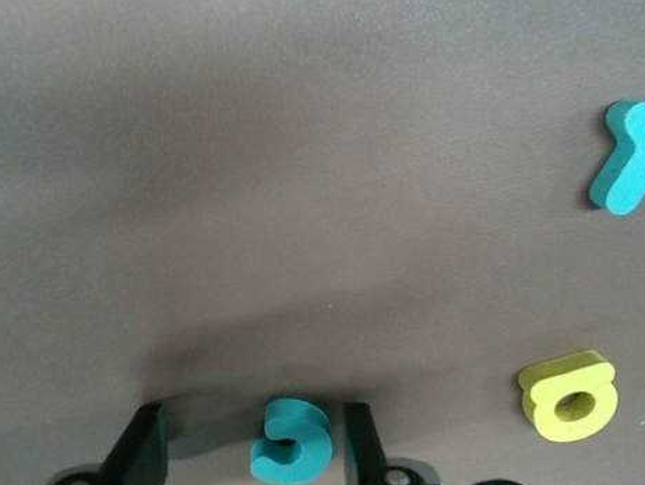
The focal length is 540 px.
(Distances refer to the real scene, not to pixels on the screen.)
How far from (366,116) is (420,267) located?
43 mm

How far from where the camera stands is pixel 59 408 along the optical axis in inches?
5.79

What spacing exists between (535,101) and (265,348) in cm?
9.3

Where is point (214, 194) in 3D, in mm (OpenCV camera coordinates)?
(-26, -12, 130)

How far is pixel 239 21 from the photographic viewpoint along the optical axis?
0.116 m

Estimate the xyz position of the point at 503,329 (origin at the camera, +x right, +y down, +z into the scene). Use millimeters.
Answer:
(50, 24, 154)

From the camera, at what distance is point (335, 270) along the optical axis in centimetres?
14.1

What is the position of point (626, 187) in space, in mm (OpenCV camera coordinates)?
(74, -13, 135)

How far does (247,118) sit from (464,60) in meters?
0.052

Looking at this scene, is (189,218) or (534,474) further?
(534,474)

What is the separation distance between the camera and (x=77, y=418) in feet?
0.488

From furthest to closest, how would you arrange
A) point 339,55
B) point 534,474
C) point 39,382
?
point 534,474 → point 39,382 → point 339,55

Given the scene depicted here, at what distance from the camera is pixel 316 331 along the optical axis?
0.147 m

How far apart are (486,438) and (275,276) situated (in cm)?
8.5

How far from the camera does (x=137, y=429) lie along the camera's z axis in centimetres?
14.0

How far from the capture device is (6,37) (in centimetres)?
11.1

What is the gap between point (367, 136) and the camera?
0.129m

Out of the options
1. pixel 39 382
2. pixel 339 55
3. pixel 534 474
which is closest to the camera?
pixel 339 55

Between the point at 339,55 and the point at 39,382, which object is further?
the point at 39,382

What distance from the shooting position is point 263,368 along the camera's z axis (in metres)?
0.150

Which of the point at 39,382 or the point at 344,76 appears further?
the point at 39,382

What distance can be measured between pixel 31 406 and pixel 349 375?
0.089m
